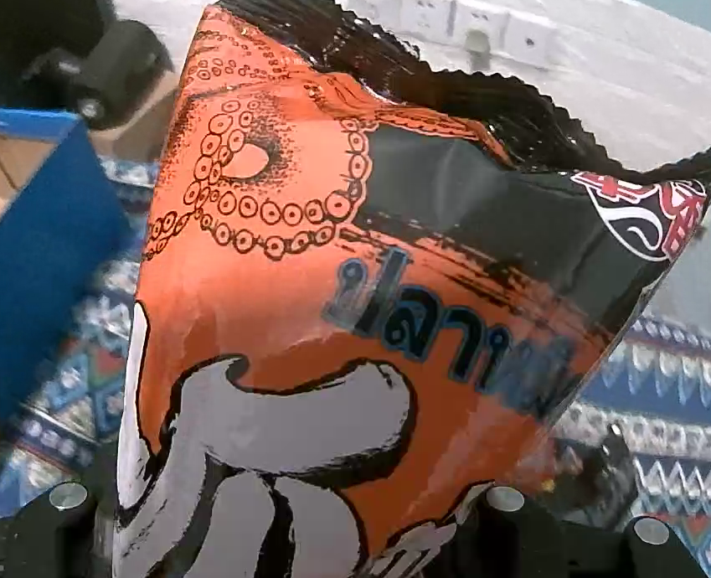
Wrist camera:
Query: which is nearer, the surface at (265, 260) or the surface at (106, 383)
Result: The surface at (265, 260).
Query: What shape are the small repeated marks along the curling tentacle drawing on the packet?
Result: They are round, like little rings with dots inside.
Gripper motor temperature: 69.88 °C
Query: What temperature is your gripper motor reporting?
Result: 69.88 °C
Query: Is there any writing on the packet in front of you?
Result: Yes, there is lettering printed on the packet.
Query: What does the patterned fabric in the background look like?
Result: It is mostly blue and white, with zigzags and other geometric shapes in bands.
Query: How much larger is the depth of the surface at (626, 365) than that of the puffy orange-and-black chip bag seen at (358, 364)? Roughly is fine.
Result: Approx. 11 inches.
